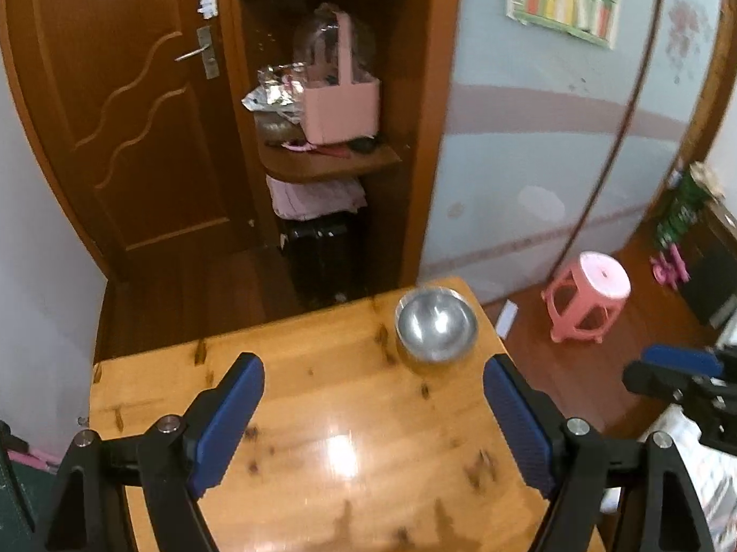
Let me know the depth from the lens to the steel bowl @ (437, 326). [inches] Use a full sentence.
The steel bowl @ (437, 326) lies at roughly 17.5 in from the camera.
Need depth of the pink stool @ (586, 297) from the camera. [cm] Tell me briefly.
The pink stool @ (586, 297) sits 103.6 cm from the camera.
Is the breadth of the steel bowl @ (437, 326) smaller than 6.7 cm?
no
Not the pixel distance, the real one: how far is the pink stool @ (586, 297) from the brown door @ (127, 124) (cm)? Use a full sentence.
The brown door @ (127, 124) lies at a distance from the pink stool @ (586, 297) of about 180.4 cm.
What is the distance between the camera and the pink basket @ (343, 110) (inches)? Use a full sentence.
The camera sees the pink basket @ (343, 110) at a depth of 26.8 in.
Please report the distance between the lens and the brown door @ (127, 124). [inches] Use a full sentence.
The camera sees the brown door @ (127, 124) at a depth of 33.5 in.
